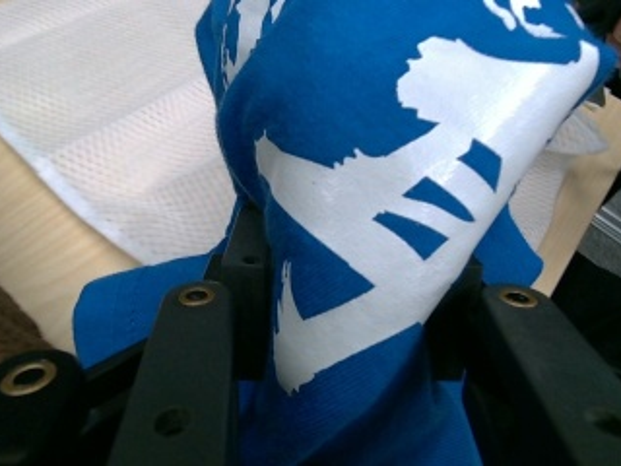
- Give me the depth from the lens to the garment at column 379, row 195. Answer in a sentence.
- That's 2.6 inches.
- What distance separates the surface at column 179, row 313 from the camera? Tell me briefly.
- 2.7 inches from the camera.
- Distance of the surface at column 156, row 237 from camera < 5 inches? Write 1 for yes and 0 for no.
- 0
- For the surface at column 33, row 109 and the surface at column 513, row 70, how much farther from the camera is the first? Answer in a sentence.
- I'd say 10.0 inches.
